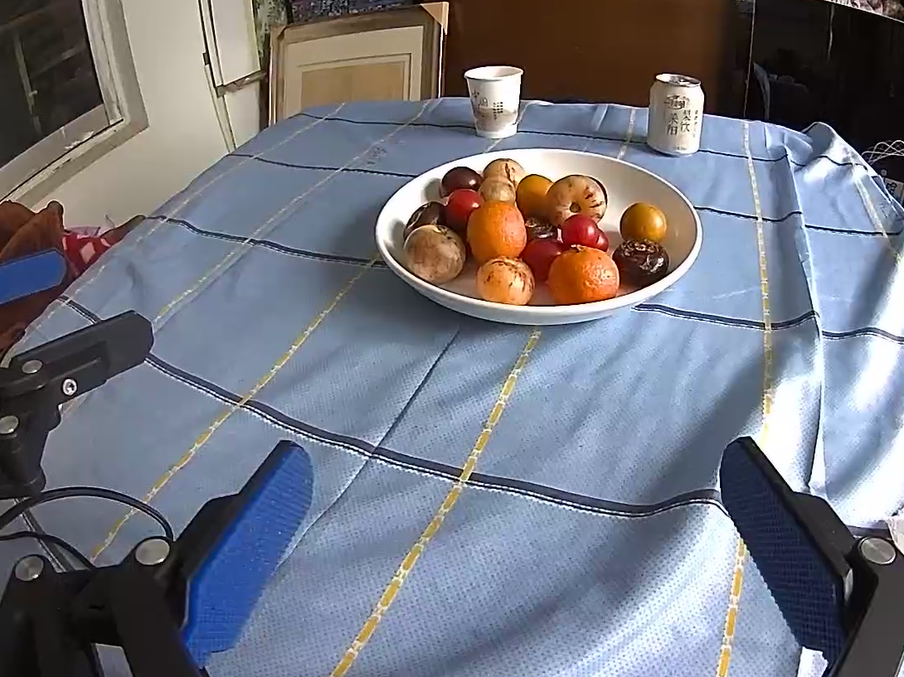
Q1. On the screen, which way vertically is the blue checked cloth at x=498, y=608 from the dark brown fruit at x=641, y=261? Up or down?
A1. down

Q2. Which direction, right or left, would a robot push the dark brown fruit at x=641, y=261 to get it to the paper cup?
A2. left

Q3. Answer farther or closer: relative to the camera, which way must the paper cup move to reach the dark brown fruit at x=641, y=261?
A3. closer

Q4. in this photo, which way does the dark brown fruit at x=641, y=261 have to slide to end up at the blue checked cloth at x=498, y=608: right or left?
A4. left

